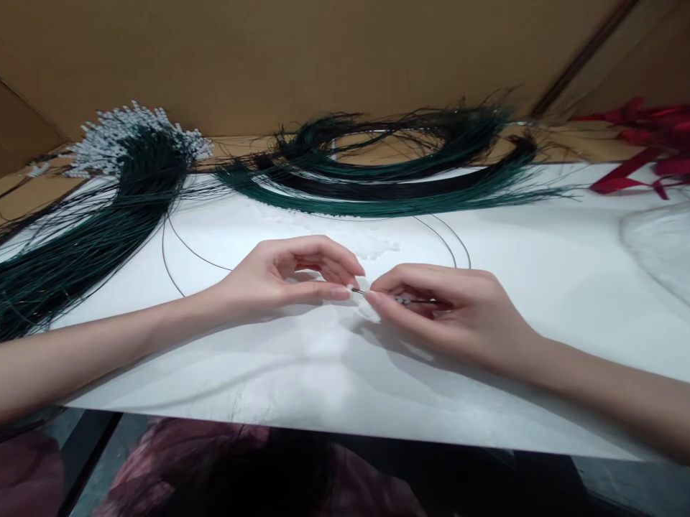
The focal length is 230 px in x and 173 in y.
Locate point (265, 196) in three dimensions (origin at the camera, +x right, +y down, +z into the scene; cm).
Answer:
(-11.4, -11.7, 31.0)

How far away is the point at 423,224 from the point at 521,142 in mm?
287

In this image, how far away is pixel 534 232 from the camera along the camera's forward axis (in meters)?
0.300

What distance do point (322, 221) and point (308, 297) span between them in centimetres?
15.4

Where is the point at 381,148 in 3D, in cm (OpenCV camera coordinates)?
(5.6, -24.6, 40.9)

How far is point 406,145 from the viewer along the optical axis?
406 mm

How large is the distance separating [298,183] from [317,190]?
0.037 metres

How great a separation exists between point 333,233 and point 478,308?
169 millimetres

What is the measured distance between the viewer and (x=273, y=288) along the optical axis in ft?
0.490

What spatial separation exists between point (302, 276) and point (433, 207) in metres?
0.201

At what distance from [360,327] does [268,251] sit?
0.115 meters

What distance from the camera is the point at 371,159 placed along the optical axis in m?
0.386

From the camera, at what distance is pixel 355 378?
16.8cm

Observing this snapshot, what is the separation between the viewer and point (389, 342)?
0.623ft

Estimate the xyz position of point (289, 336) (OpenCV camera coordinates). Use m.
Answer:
(-0.047, 0.088, 0.183)

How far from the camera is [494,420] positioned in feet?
0.545

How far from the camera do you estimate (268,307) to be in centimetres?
14.7

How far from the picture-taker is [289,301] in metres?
0.154
